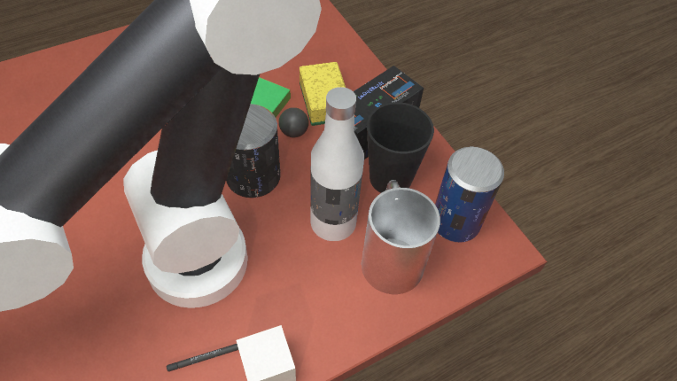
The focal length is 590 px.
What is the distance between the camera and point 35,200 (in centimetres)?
44.4

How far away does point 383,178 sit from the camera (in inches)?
30.29

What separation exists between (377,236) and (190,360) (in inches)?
9.79

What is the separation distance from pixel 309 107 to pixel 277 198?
5.79 inches

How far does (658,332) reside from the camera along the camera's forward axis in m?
1.570

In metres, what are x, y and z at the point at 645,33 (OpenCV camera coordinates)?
(1.197, -0.613, 2.282)

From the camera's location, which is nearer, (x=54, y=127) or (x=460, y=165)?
(x=54, y=127)

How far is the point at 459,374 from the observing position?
148.6cm

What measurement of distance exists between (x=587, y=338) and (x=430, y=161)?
986 mm

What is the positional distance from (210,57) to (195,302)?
13.40 inches

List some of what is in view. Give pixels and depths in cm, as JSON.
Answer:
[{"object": "bottle", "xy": [337, 169], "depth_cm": 64.0}, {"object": "pen", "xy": [202, 357], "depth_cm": 65.9}, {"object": "cup", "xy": [398, 136], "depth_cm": 79.5}, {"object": "can", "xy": [467, 192], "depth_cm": 67.3}]

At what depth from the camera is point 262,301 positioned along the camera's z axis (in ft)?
2.322

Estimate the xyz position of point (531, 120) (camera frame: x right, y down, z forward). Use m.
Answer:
(0.652, -0.235, 1.991)

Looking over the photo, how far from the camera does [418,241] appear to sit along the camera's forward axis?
0.732 meters

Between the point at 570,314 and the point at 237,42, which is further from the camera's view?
the point at 570,314

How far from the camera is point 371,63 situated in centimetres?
95.1

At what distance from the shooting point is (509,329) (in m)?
1.560

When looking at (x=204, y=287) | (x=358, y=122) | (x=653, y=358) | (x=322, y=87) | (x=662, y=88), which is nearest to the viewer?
(x=204, y=287)
